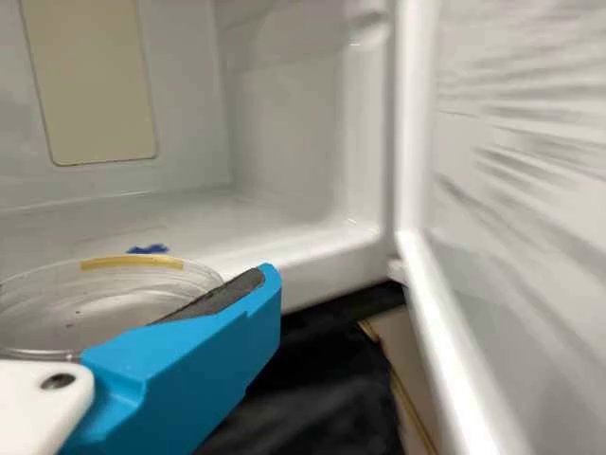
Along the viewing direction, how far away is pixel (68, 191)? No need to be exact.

41 cm

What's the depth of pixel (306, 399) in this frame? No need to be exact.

26 cm

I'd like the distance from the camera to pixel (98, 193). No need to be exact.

42 cm

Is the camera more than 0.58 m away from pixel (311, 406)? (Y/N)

N

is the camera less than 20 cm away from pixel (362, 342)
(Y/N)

N

